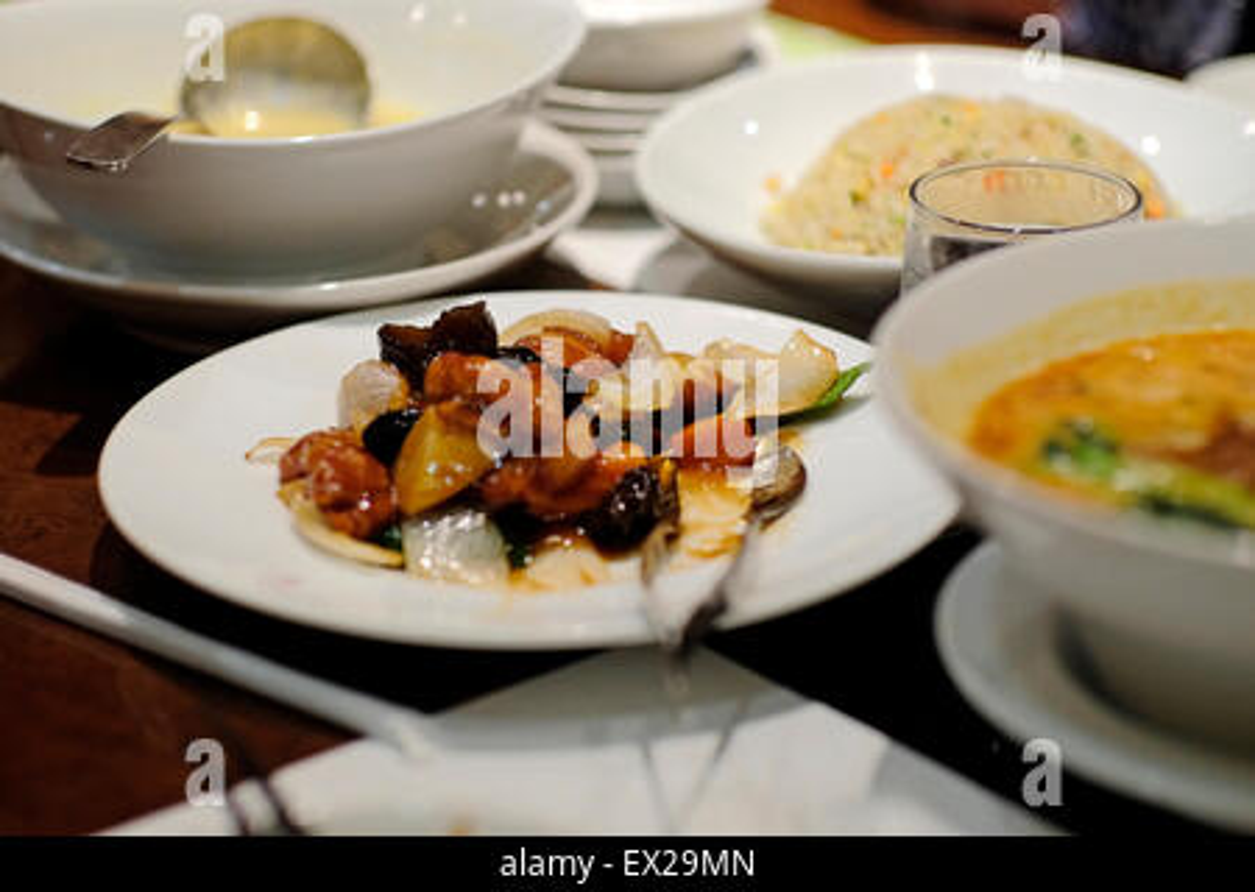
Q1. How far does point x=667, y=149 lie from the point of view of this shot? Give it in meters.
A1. 0.920

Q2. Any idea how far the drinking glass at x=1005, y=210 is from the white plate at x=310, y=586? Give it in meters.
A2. 0.282

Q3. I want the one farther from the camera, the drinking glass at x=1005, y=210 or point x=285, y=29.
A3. point x=285, y=29

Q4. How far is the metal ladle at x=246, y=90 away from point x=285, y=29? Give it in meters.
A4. 0.029

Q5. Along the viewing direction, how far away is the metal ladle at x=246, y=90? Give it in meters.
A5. 0.874

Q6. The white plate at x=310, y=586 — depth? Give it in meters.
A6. 0.616

